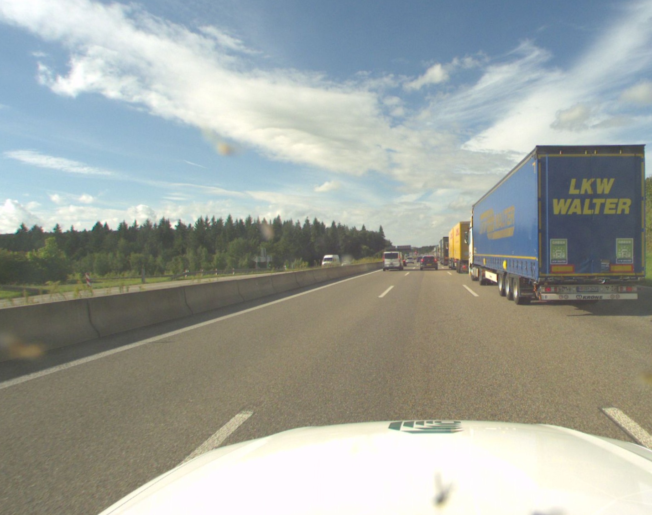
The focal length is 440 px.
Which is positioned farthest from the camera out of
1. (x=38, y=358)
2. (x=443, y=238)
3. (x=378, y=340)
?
(x=443, y=238)

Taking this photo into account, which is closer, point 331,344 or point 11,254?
point 331,344

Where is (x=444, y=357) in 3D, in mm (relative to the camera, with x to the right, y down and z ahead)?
(1791, 1479, 6385)

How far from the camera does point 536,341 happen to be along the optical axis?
7.03 m

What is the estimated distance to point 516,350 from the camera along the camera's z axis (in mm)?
6512

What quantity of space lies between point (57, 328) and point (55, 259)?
153ft

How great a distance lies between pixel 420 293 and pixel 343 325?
308 inches

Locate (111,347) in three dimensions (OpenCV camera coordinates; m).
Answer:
(-3.74, 1.62, 9.11)

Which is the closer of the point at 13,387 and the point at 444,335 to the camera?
the point at 13,387

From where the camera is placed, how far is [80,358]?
8292mm

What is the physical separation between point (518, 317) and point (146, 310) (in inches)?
353

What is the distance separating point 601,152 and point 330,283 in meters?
18.8

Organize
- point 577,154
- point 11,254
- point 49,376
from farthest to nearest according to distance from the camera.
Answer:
point 11,254
point 577,154
point 49,376

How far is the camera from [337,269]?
3369 centimetres

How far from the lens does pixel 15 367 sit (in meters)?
7.86

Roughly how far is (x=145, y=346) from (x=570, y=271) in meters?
8.92

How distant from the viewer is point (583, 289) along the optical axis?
9532 millimetres

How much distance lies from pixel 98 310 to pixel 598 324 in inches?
414

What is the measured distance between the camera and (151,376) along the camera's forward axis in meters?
6.63

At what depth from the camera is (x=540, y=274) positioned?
950 centimetres

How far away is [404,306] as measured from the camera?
13.1m

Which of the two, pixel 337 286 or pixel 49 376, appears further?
pixel 337 286

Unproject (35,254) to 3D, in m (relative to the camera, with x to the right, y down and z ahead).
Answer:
(-27.50, -0.32, 50.72)
